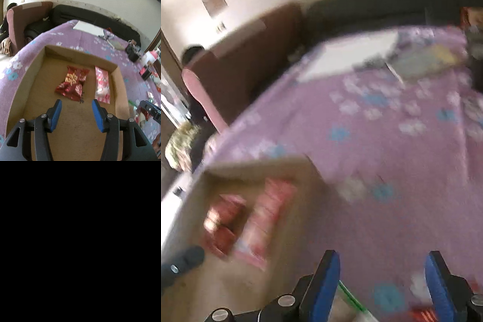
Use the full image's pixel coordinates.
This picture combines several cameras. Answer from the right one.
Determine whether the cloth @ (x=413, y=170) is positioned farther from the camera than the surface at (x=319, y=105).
nope

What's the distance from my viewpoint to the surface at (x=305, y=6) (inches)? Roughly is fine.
Depth: 60 in.

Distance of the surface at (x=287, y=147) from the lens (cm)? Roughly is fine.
Maybe 30 cm.

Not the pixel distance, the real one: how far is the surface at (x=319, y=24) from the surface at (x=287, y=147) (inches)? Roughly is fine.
~54 in

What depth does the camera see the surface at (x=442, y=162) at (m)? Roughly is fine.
It's 0.19 m away.

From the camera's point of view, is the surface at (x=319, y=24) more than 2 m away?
nope

